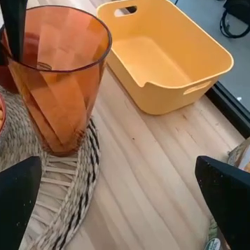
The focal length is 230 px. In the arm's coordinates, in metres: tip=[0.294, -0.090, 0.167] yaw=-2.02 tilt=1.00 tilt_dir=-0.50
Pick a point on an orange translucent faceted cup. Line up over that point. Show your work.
Orange translucent faceted cup: pixel (58, 75)
Going straight down, the gripper lands at: (97, 235)
Offset right in the image ≈ -0.040 m
Offset up in the image ≈ 0.079 m
Image right, in the arm's axes = (cos(yaw), sin(yaw)) = (cos(-2.02), sin(-2.02)) = (-0.434, -0.901)
Image up, in the arm's axes = (-sin(yaw), cos(yaw)) = (0.901, -0.434)
Move = offset right × image right + offset up × image up = -0.040 × (-0.434, -0.901) + 0.079 × (0.901, -0.434) = (0.089, 0.002) m
Target = tip + move = (0.294, -0.090) + (0.089, 0.002) = (0.383, -0.088) m
Length of the move = √(0.089² + 0.002²) = 0.089 m
Lined up before moving (within 0.02 m)? 0.089 ≥ 0.02, so no
